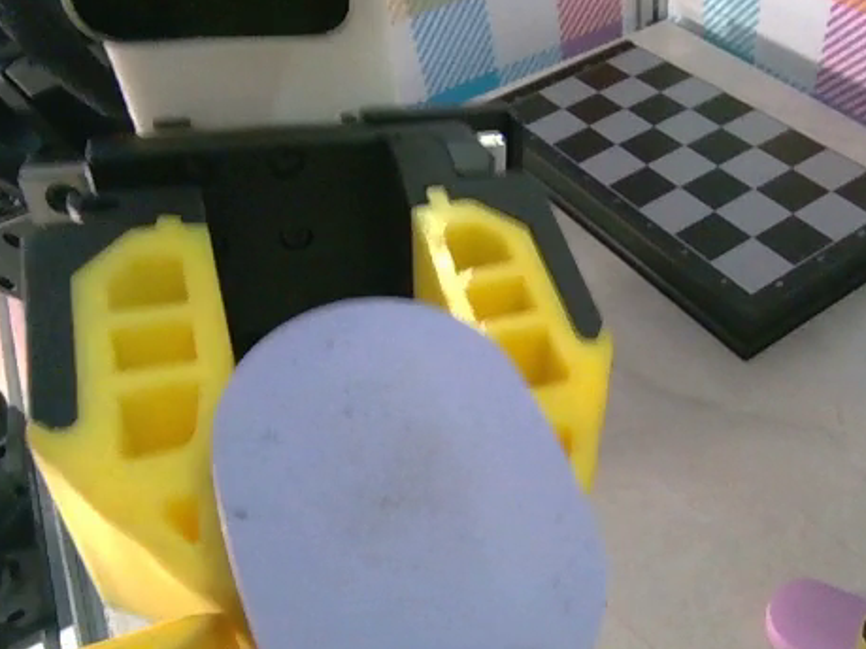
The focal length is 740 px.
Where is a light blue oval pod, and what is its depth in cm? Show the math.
Location: (417, 551)
Endpoints: (244, 607), (563, 456)
Span in the image = √((563 - 244)² + (607 - 456)²) = 353 px
True span ≈ 3.8 cm
Distance = focal length × true span / span in the image = 740 × 3.8 / 353 = 8.0 cm
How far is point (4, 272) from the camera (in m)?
0.234
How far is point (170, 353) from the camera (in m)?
0.107
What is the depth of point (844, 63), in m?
0.687
